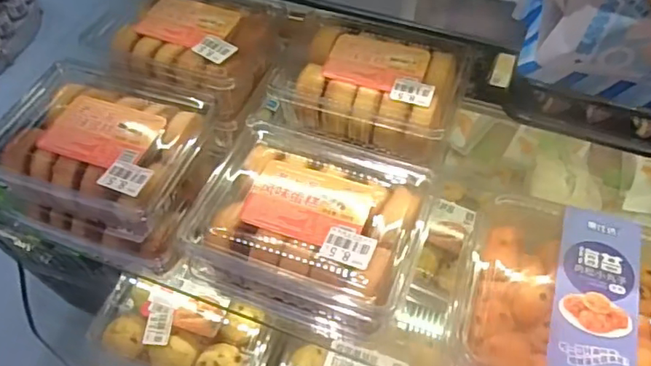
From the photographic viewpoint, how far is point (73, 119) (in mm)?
518

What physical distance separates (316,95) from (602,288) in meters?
0.306

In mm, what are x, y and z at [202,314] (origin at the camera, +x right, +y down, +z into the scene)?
(-157, 167, 720)

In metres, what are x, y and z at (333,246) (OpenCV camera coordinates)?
(0.006, 0.050, 0.446)

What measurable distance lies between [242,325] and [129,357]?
14.8cm

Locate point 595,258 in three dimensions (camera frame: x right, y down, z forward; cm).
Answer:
(21.3, 6.0, 44.9)

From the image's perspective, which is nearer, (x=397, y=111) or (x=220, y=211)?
(x=220, y=211)

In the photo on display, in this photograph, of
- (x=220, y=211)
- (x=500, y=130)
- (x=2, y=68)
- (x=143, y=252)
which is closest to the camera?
(x=220, y=211)

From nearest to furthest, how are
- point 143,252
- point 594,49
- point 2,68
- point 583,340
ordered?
point 594,49
point 583,340
point 143,252
point 2,68

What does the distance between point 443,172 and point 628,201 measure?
0.313 metres

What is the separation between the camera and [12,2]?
6.037 ft

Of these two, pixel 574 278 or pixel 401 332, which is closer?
pixel 574 278

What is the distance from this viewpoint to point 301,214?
0.466 meters

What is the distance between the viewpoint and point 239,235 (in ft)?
1.488

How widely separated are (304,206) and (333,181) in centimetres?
3.8

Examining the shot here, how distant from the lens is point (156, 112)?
1.725ft

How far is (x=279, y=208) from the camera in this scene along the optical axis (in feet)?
1.538

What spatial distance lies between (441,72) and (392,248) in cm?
21.9

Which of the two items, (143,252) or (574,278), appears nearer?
(574,278)

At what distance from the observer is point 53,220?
54.4 centimetres

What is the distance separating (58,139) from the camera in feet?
1.647

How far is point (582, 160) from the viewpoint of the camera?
0.934 meters

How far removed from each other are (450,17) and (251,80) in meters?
0.248
